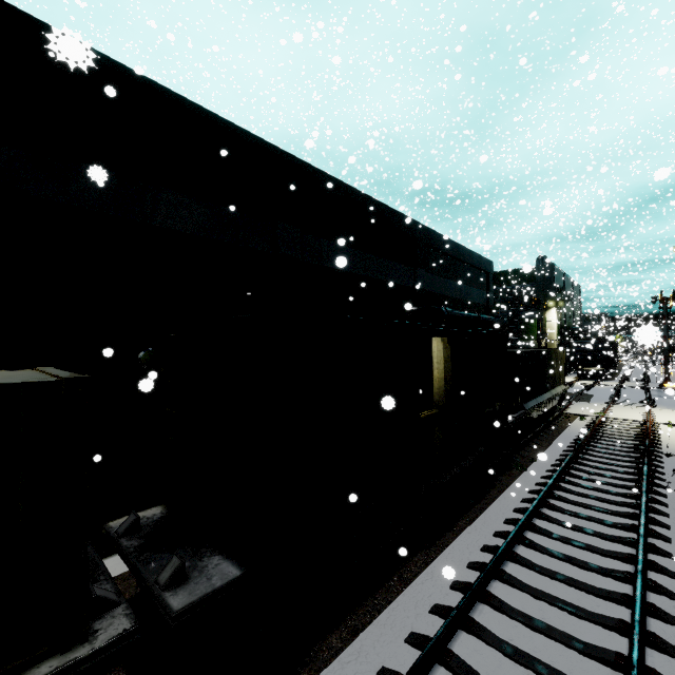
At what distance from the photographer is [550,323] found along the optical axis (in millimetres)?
43906

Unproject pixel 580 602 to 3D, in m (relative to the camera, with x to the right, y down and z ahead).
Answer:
(4.17, 4.55, 5.79)

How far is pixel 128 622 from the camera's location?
3617mm

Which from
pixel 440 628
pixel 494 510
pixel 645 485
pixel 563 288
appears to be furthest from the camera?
pixel 563 288

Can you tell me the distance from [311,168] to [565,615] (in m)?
13.4

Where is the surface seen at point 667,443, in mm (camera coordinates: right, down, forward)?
(14870, 4782, 15227)

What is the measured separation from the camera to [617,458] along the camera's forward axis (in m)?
13.2

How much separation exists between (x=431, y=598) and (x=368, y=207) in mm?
13392

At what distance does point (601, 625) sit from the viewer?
5273mm

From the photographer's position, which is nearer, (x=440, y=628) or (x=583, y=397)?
(x=440, y=628)

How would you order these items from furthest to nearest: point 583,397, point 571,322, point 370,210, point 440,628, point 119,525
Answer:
point 571,322 → point 583,397 → point 370,210 → point 119,525 → point 440,628

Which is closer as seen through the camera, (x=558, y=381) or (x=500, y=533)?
(x=500, y=533)

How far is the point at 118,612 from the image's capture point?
12.3 feet

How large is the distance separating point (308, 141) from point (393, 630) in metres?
7.45

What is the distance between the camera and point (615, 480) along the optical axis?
36.2 ft

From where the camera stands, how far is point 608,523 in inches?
324

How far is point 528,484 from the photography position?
427 inches

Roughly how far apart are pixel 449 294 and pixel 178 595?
790 inches

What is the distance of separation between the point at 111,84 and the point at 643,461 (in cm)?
1978

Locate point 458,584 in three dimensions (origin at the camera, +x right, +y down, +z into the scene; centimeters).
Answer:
(219, 449, 613)

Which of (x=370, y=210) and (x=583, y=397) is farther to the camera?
(x=583, y=397)

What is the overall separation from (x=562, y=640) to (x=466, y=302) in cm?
2008

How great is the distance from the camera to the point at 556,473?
35.6 ft
